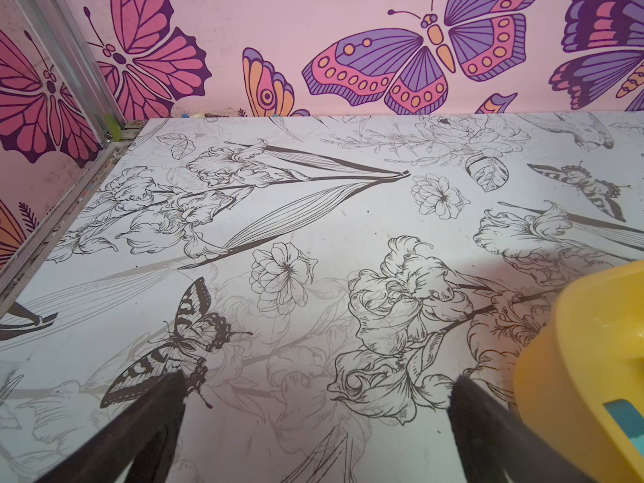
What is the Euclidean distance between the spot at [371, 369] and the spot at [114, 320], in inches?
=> 7.5 inches
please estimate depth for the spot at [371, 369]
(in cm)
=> 17.8 centimeters
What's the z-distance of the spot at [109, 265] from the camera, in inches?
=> 9.3 inches
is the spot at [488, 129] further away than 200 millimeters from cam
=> yes
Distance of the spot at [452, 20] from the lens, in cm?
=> 33.3 centimeters
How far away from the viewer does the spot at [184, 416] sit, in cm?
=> 16.6 centimeters
